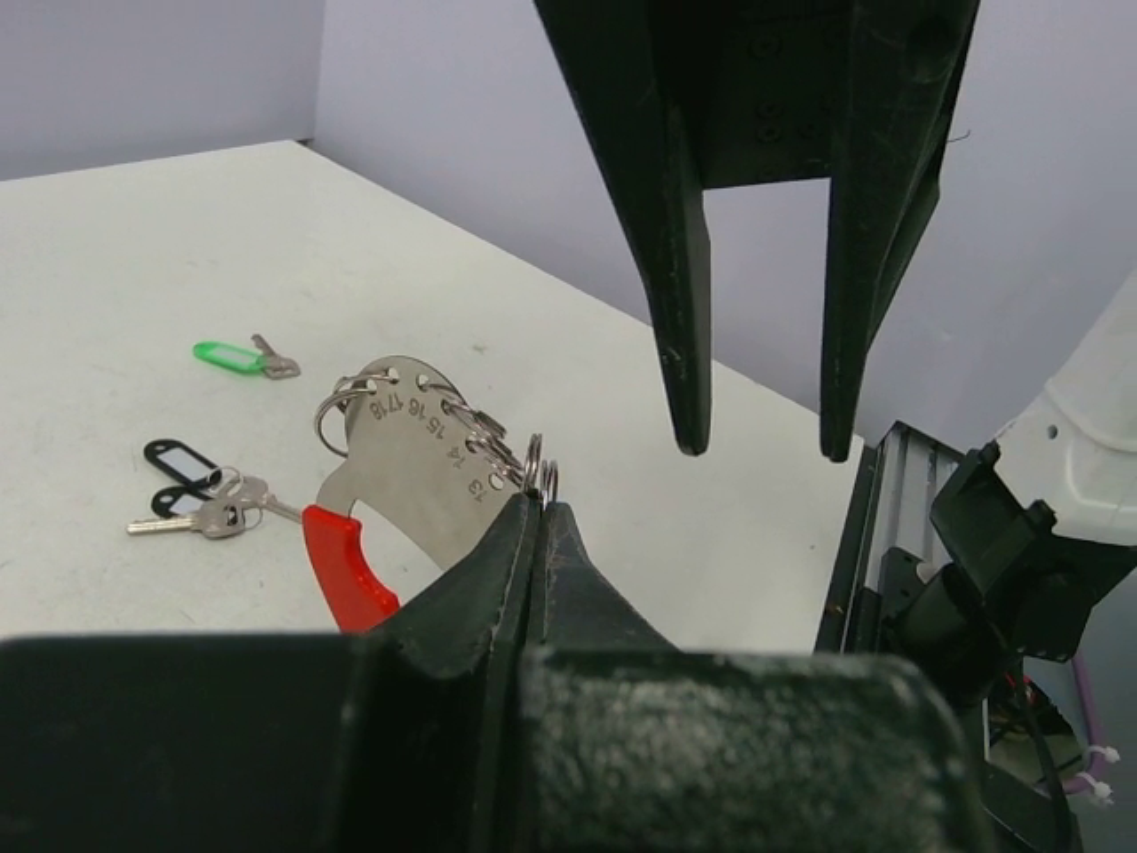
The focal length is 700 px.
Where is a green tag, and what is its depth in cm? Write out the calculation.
Position in the image: (238, 359)
Endpoints: (194, 348), (261, 366)
Size in the image = sqrt((261 - 194)^2 + (366 - 348)^2) = 69 px
True size ≈ 4.7 cm
Distance = focal length * true size / size in the image = 700 * 4.7 / 69 = 47.7 cm
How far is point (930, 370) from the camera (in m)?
0.648
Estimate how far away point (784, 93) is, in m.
0.159
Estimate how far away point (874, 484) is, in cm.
60.3
